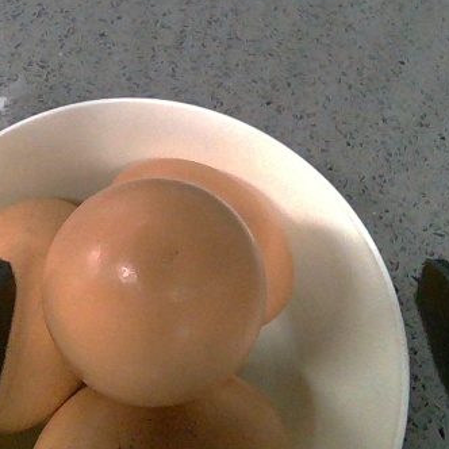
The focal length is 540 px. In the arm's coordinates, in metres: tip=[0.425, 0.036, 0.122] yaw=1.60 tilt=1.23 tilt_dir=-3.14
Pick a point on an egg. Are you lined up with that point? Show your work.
Egg: at (154, 276)
Spot straight below the gripper: (205, 275)
Offset right in the picture ≈ -0.010 m
Offset up in the picture ≈ -0.006 m
Picture right, in the arm's axes = (cos(yaw), sin(yaw)) = (cos(1.60), sin(1.60)) = (-0.029, 1.000)
Picture up, in the arm's axes = (-sin(yaw), cos(yaw)) = (-1.000, -0.029)
Move = offset right · picture right + offset up · picture up = -0.010 · (-0.029, 1.000) + (-0.006) · (-1.000, -0.029) = (0.006, -0.010) m
New position = tip + move = (0.425, 0.036) + (0.006, -0.010) = (0.431, 0.026) m
Distance to move = √(0.006² + (-0.010)²) = 0.012 m
Lined up (within 0.02 m)? 0.012 < 0.02, so yes
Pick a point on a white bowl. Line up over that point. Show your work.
White bowl: at (329, 363)
Spot straight below the gripper: (205, 275)
Offset right in the picture ≈ 0.037 m
Offset up in the picture ≈ -0.001 m
Picture right, in the arm's axes = (cos(yaw), sin(yaw)) = (cos(1.60), sin(1.60)) = (-0.029, 1.000)
Picture up, in the arm's axes = (-sin(yaw), cos(yaw)) = (-1.000, -0.029)
Move = offset right · picture right + offset up · picture up = 0.037 · (-0.029, 1.000) + (-0.001) · (-1.000, -0.029) = (0.000, 0.037) m
New position = tip + move = (0.425, 0.036) + (0.000, 0.037) = (0.425, 0.073) m
Distance to move = √(0.000² + 0.037²) = 0.037 m
Already lined up (within 0.02 m)? 0.037 ≥ 0.02, so no
